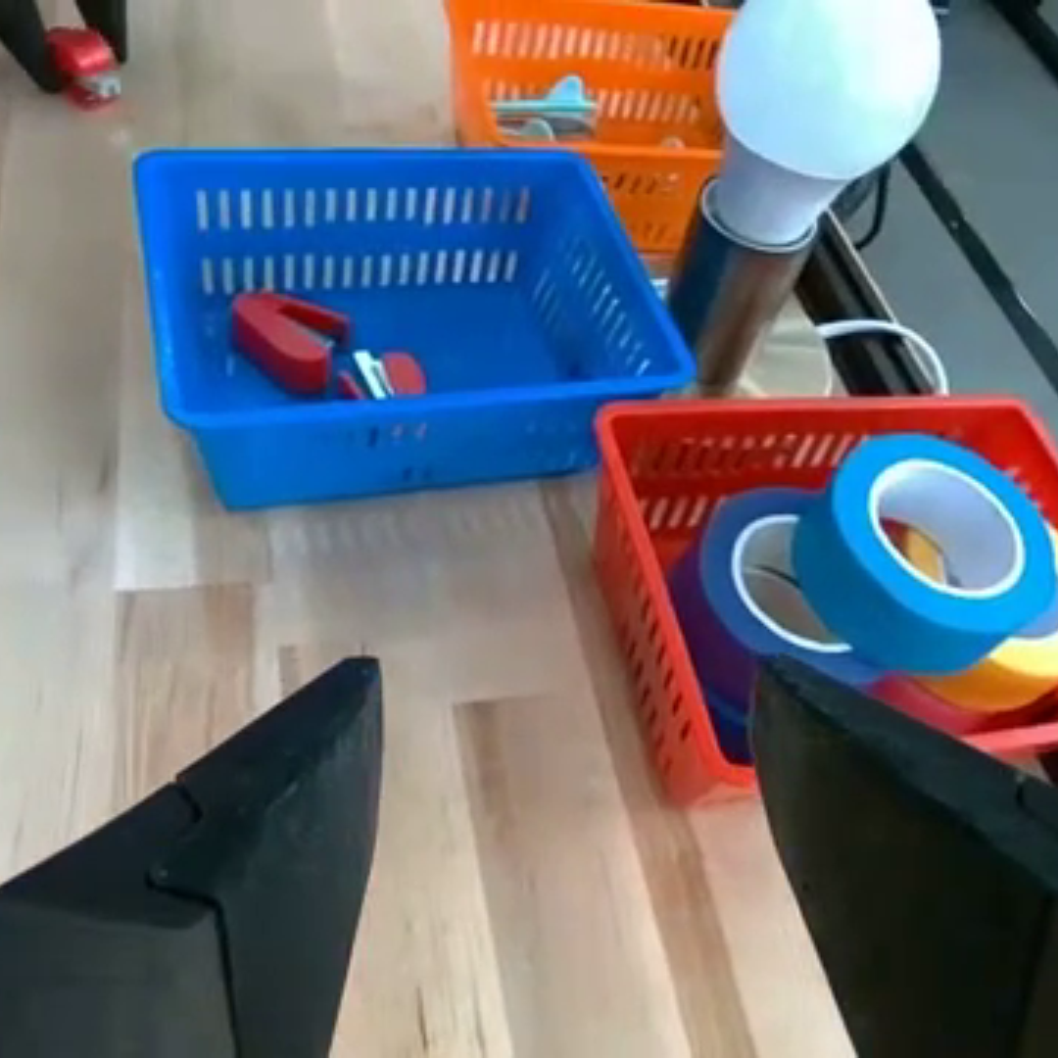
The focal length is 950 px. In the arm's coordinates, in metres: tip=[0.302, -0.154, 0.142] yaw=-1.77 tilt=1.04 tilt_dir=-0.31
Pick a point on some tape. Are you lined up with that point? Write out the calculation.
Tape: pixel (915, 574)
Spot straight below the gripper: (415, 995)
Gap right in the image ≈ 0.108 m
Gap up in the image ≈ 0.081 m
Image right, in the arm's axes = (cos(yaw), sin(yaw)) = (cos(-1.77), sin(-1.77)) = (-0.198, -0.980)
Image up, in the arm's axes = (-sin(yaw), cos(yaw)) = (0.980, -0.198)
Move = gap right * image right + gap up * image up = 0.108 * (-0.198, -0.980) + 0.081 * (0.980, -0.198) = (0.058, -0.122) m
Goal = tip + move = (0.302, -0.154) + (0.058, -0.122) = (0.360, -0.276) m
Distance to move = sqrt(0.058^2 + (-0.122)^2) = 0.135 m
Lined up (within 0.02 m)? 0.135 >= 0.02, so no
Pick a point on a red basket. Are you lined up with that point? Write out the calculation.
Red basket: pixel (665, 662)
Spot straight below the gripper: (415, 995)
Gap right in the image ≈ 0.055 m
Gap up in the image ≈ 0.071 m
Image right, in the arm's axes = (cos(yaw), sin(yaw)) = (cos(-1.77), sin(-1.77)) = (-0.198, -0.980)
Image up, in the arm's axes = (-sin(yaw), cos(yaw)) = (0.980, -0.198)
Move = gap right * image right + gap up * image up = 0.055 * (-0.198, -0.980) + 0.071 * (0.980, -0.198) = (0.059, -0.068) m
Goal = tip + move = (0.302, -0.154) + (0.059, -0.068) = (0.361, -0.222) m
Distance to move = sqrt(0.059^2 + (-0.068)^2) = 0.090 m
Lined up (within 0.02 m)? 0.090 >= 0.02, so no
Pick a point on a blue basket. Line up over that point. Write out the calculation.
Blue basket: pixel (415, 471)
Spot straight below the gripper: (415, 995)
Gap right in the image ≈ -0.010 m
Gap up in the image ≈ 0.143 m
Image right, in the arm's axes = (cos(yaw), sin(yaw)) = (cos(-1.77), sin(-1.77)) = (-0.198, -0.980)
Image up, in the arm's axes = (-sin(yaw), cos(yaw)) = (0.980, -0.198)
Move = gap right * image right + gap up * image up = -0.010 * (-0.198, -0.980) + 0.143 * (0.980, -0.198) = (0.142, -0.019) m
Goal = tip + move = (0.302, -0.154) + (0.142, -0.019) = (0.444, -0.173) m
Distance to move = sqrt(0.142^2 + (-0.019)^2) = 0.143 m
Already lined up (within 0.02 m)? 0.143 >= 0.02, so no
